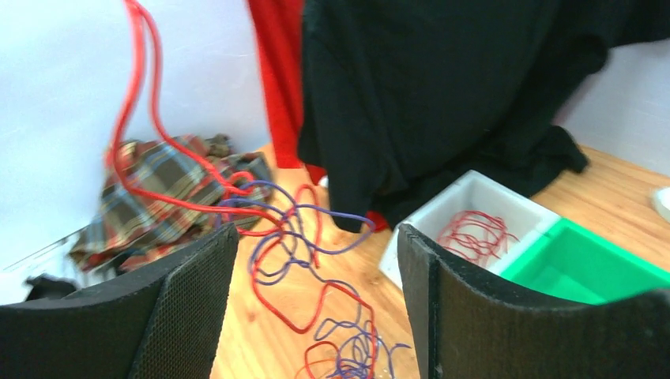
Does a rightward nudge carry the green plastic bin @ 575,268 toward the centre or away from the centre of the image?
away from the centre
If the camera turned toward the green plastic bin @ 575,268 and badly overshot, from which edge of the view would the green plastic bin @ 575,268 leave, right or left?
left
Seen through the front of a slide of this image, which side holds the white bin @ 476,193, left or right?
right
